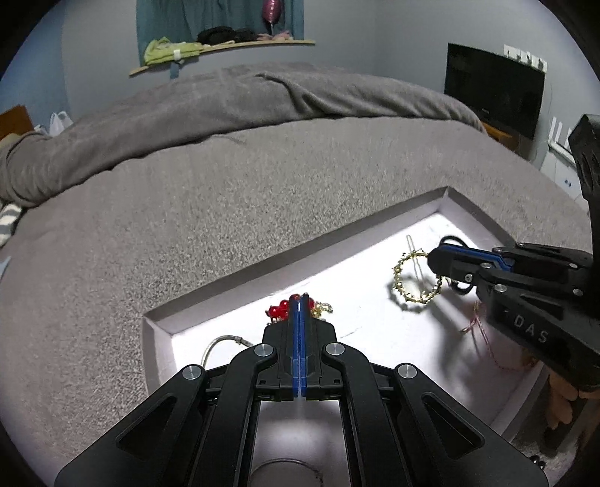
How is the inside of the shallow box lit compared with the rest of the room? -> The inside of the box looks brightly lit, while the room around it is dimmer.
What's the depth to the shallow white tray at (484, 220)? -> ~6.8 in
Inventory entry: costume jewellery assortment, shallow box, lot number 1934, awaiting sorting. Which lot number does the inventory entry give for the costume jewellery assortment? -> The entry gives lot number 1934.
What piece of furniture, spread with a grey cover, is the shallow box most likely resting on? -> Bed
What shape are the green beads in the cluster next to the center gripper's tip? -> The beads are red, not green, and they're round.
